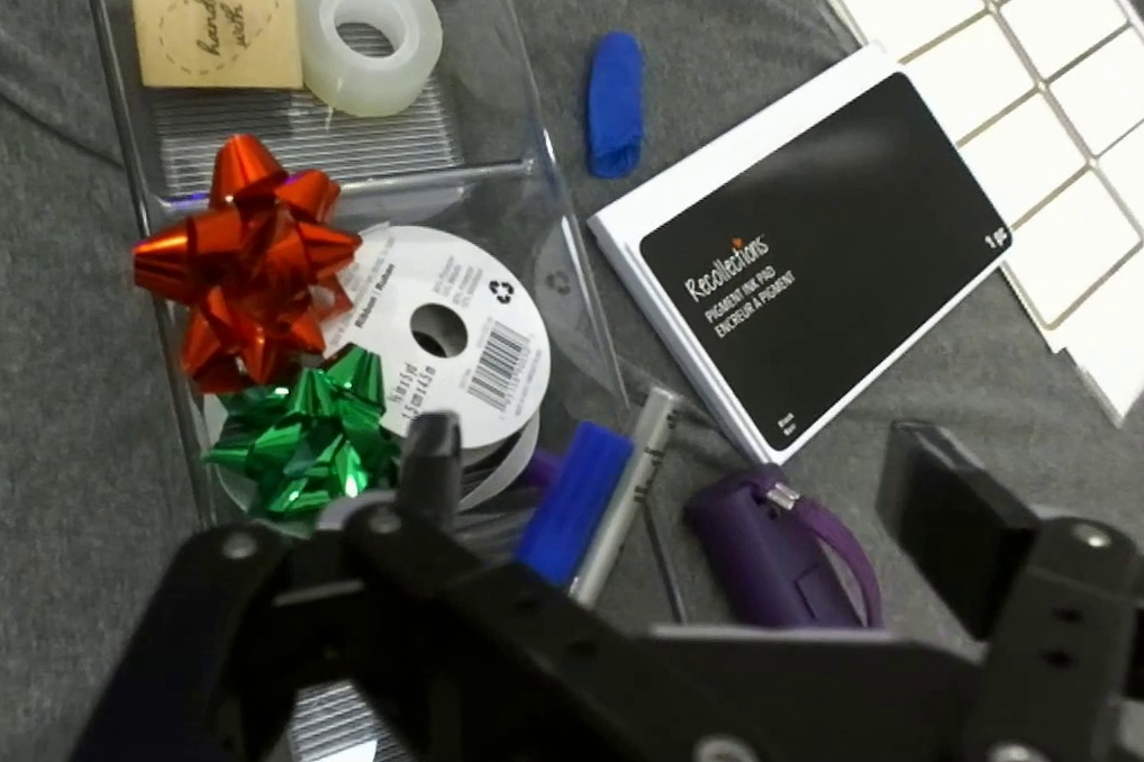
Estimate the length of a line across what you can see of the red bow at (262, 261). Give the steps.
Actual span ~ 6.1 cm
Opposite edges: (181, 355), (332, 181)
Span in the image = sqrt((332 - 181)**2 + (355 - 181)**2) = 230 px
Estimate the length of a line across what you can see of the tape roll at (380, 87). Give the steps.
Actual span ~ 5.2 cm
Opposite edges: (300, 40), (443, 33)
Span in the image = sqrt((443 - 300)**2 + (40 - 33)**2) = 143 px
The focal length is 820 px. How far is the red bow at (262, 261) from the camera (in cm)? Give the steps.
Depth = focal length * actual span / span in the image = 820 * 6.1 / 230 = 21.7 cm
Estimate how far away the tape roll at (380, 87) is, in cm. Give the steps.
Depth = focal length * actual span / span in the image = 820 * 5.2 / 143 = 29.8 cm
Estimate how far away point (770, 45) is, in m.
0.386
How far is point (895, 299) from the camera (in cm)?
36.2
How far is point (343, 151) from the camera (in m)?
0.297
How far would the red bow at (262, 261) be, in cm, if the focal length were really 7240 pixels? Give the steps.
Depth = focal length * actual span / span in the image = 7240 * 6.1 / 230 = 192.0 cm
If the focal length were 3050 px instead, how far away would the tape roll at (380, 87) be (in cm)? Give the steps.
Depth = focal length * actual span / span in the image = 3050 * 5.2 / 143 = 110.9 cm
